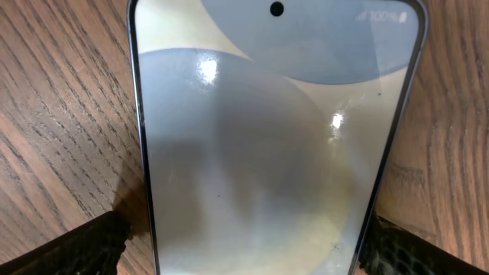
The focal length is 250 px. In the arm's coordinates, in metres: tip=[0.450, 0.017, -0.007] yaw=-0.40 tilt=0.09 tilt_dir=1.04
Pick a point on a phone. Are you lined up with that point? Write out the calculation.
Phone: pixel (272, 79)
Going straight down, the gripper lands at: (242, 225)
Offset right in the picture ≈ 0.008 m
Offset up in the picture ≈ 0.056 m
Picture right, in the arm's axes = (cos(yaw), sin(yaw)) = (cos(-0.40), sin(-0.40)) = (0.921, -0.389)
Picture up, in the arm's axes = (-sin(yaw), cos(yaw)) = (0.389, 0.921)
Move = offset right * picture right + offset up * picture up = 0.008 * (0.921, -0.389) + 0.056 * (0.389, 0.921) = (0.029, 0.048) m
New position = tip + move = (0.450, 0.017) + (0.029, 0.048) = (0.479, 0.065) m
Length of the move = sqrt(0.029^2 + 0.048^2) = 0.056 m
Lined up (within 0.02 m)? 0.056 >= 0.02, so no
